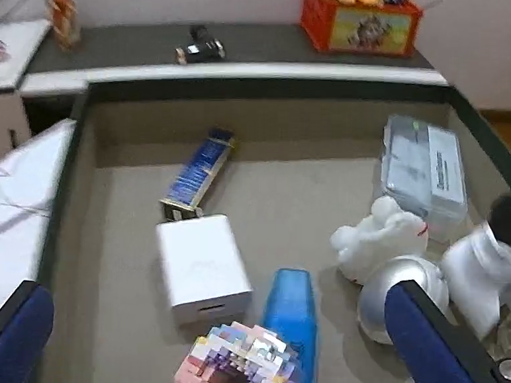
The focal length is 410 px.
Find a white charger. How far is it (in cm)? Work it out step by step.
Location: (202, 269)
Endpoints: (163, 284), (242, 261)
Apparent span = √((242 − 163)² + (284 − 261)²) = 82 px
Actual span ≈ 4.0 cm
Distance = focal length × actual span ÷ apparent span = 410 × 4.0 ÷ 82 = 20.0 cm
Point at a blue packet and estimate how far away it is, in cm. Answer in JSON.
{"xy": [199, 170], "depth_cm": 25.4}
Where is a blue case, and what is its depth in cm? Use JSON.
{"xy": [292, 307], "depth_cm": 18.4}
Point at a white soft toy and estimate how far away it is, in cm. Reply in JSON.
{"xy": [378, 238], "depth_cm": 18.2}
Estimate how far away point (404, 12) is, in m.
1.040
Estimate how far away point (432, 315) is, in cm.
8.5
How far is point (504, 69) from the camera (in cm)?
145.2
